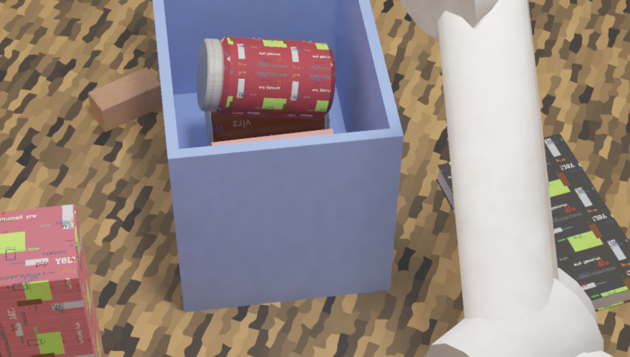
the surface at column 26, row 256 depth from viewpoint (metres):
1.05
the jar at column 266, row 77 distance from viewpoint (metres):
1.24
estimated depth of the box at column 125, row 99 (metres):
1.42
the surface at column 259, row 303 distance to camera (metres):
1.29
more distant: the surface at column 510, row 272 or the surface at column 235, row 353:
surface at column 235, row 353
